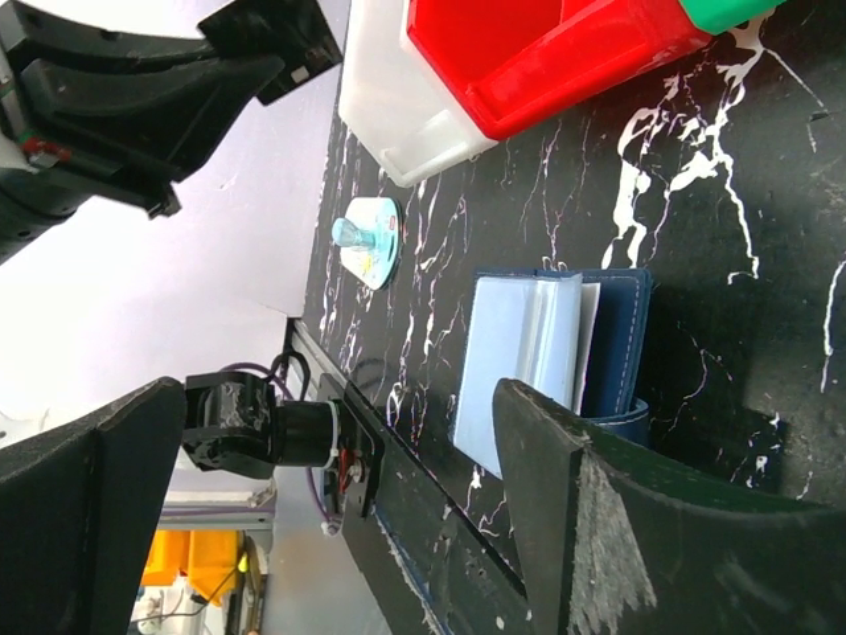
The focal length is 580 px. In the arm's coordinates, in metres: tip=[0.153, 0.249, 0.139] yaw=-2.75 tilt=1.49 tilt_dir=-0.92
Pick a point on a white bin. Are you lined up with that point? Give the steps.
White bin: pixel (403, 115)
Spot straight below the gripper: (705, 424)
Error right in the picture ≈ -0.099 m
Error up in the picture ≈ 0.208 m
Picture right, in the arm's axes = (cos(yaw), sin(yaw)) = (cos(-2.75), sin(-2.75)) = (-0.924, -0.382)
Picture up, in the arm's axes = (-sin(yaw), cos(yaw)) = (0.382, -0.924)
Move = error right × picture right + error up × picture up = -0.099 × (-0.924, -0.382) + 0.208 × (0.382, -0.924) = (0.171, -0.154) m
Target = tip + move = (0.153, 0.249) + (0.171, -0.154) = (0.324, 0.095) m
Distance to move = √(0.171² + (-0.154)²) = 0.230 m
Lined up (within 0.02 m)? 0.230 ≥ 0.02, so no
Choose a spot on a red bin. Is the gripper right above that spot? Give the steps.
Red bin: pixel (525, 56)
Spot straight below the gripper: (705, 424)
Error right in the picture ≈ 0.004 m
Error up in the picture ≈ 0.144 m
Picture right, in the arm's axes = (cos(yaw), sin(yaw)) = (cos(-2.75), sin(-2.75)) = (-0.924, -0.382)
Picture up, in the arm's axes = (-sin(yaw), cos(yaw)) = (0.382, -0.924)
Move = error right × picture right + error up × picture up = 0.004 × (-0.924, -0.382) + 0.144 × (0.382, -0.924) = (0.051, -0.135) m
Target = tip + move = (0.153, 0.249) + (0.051, -0.135) = (0.204, 0.114) m
Distance to move = √(0.051² + (-0.135)²) = 0.144 m
Lined up (within 0.02 m)? 0.144 ≥ 0.02, so no
